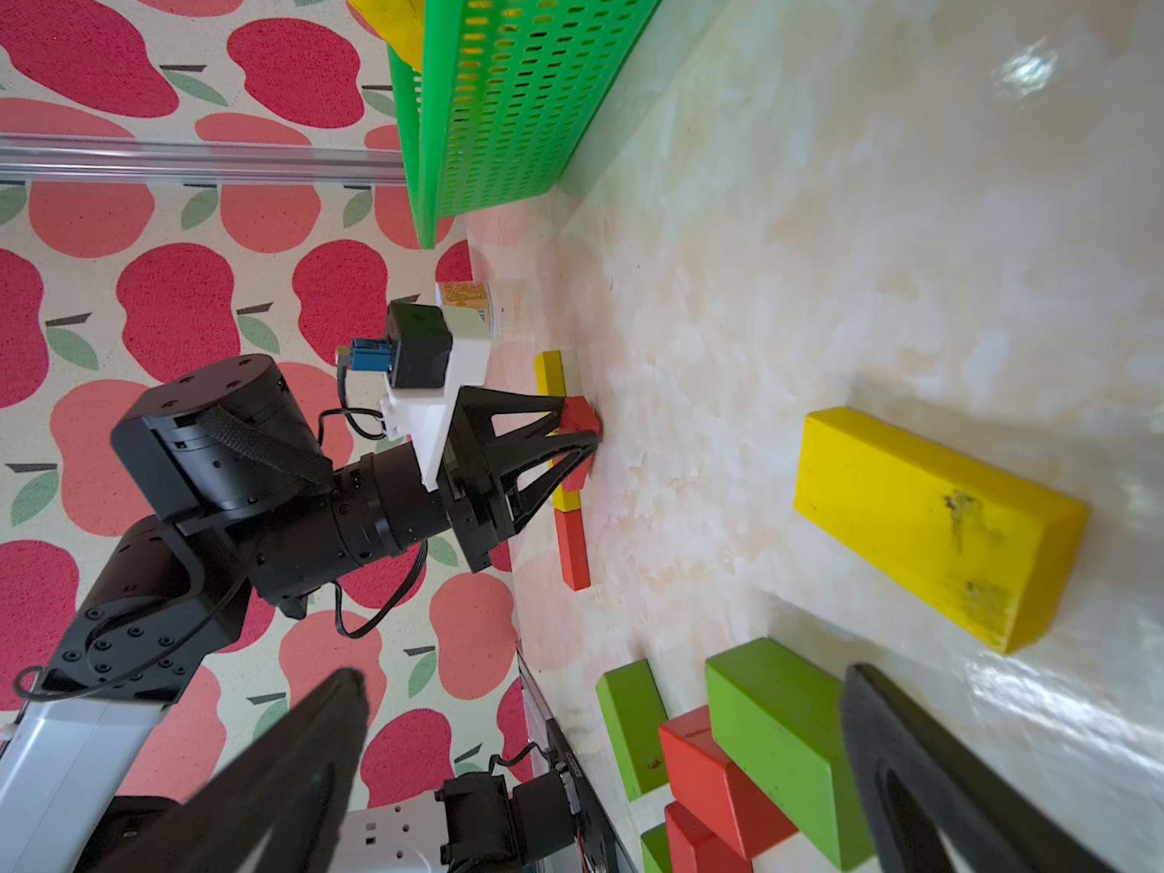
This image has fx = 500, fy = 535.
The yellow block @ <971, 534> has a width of 32 mm.
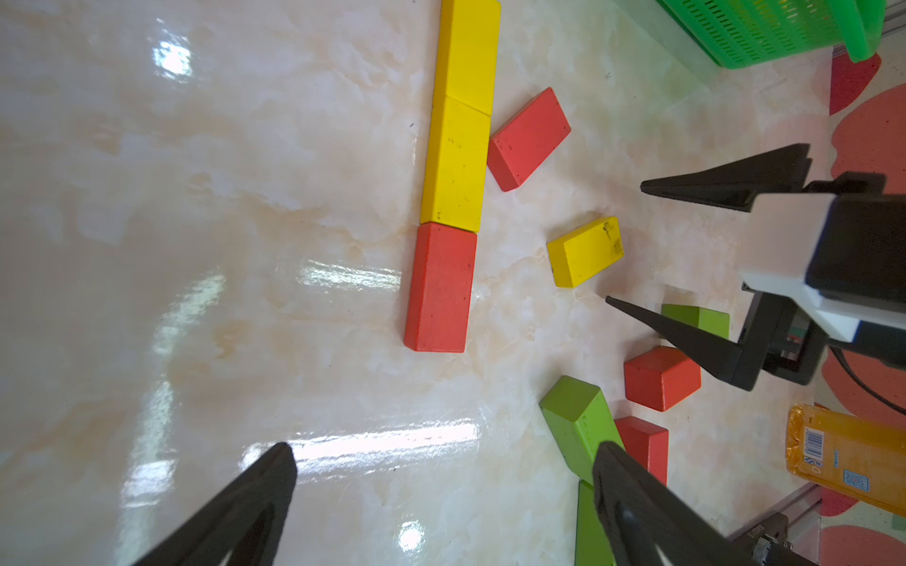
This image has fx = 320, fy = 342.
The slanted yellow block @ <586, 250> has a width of 33 mm.
